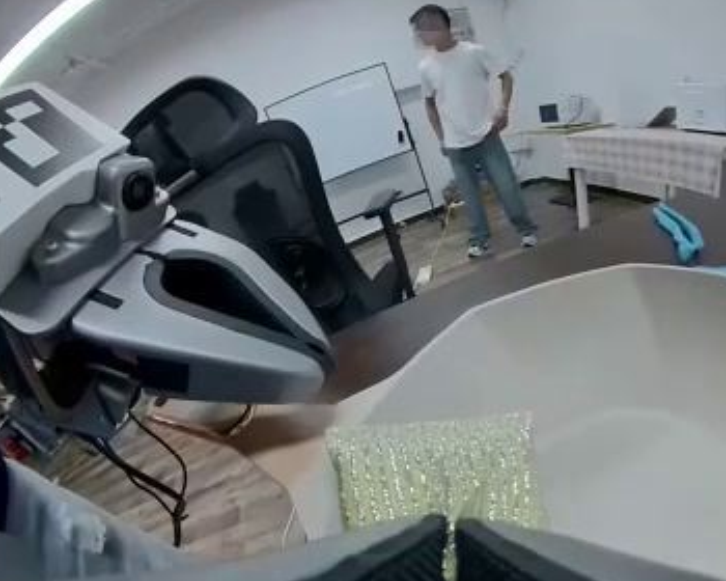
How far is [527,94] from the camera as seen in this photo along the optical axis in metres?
3.231

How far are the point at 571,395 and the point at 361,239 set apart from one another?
3.520 m

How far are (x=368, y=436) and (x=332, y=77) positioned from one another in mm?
3670

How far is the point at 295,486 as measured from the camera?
0.139 meters

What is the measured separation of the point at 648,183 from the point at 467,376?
3187mm

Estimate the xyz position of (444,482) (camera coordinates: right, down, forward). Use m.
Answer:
(0.031, 0.077, 0.108)

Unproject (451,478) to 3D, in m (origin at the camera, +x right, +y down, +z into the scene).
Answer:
(0.033, 0.076, 0.109)

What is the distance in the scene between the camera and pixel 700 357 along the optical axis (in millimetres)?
134

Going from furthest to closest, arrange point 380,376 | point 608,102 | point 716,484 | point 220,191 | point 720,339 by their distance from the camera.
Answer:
point 608,102
point 220,191
point 380,376
point 720,339
point 716,484

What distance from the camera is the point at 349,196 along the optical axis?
343.8 centimetres

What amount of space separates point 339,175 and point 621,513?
3442 mm

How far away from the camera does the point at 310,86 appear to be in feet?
10.084

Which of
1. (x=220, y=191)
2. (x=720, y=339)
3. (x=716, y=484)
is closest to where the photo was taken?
(x=716, y=484)

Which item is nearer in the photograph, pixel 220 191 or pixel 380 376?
pixel 380 376

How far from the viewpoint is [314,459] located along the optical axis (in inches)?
5.93

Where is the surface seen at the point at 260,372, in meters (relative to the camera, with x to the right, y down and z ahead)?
(-0.042, 0.031, 0.124)

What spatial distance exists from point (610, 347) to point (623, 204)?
309.3cm

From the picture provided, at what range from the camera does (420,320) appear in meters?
0.403

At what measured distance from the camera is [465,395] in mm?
181

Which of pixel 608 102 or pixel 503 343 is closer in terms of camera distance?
pixel 503 343

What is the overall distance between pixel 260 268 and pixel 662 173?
183.2cm

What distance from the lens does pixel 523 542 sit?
6.4 cm
